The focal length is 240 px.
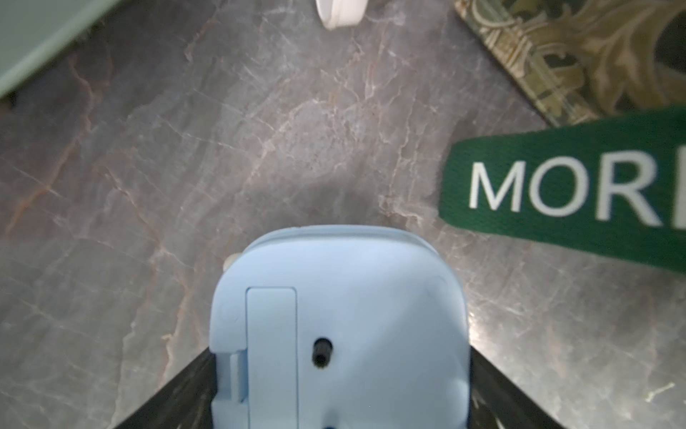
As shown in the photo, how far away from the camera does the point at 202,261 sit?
0.117 meters

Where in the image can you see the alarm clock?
[353, 297]

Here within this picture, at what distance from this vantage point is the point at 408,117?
4.46 inches

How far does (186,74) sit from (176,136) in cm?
2.7

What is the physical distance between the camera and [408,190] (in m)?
0.115

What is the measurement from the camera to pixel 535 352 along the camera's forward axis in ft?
0.388

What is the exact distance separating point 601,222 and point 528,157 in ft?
0.101

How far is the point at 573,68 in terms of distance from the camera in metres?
0.098

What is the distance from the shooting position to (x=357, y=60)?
4.41 inches

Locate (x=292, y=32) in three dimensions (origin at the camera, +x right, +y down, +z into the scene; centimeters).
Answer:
(-2.3, -8.0, 11.1)

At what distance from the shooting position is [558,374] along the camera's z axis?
0.389ft

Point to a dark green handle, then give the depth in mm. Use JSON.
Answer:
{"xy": [556, 190], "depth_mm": 85}

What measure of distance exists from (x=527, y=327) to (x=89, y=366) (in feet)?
0.718

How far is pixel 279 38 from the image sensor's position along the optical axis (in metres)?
0.112

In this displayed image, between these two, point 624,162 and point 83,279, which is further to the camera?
point 83,279

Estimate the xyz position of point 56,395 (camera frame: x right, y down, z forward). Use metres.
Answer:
(-0.143, 0.084, 0.120)

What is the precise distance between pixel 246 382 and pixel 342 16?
13.1 centimetres

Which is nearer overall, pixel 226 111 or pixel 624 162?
pixel 624 162

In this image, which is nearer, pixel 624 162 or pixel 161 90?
pixel 624 162
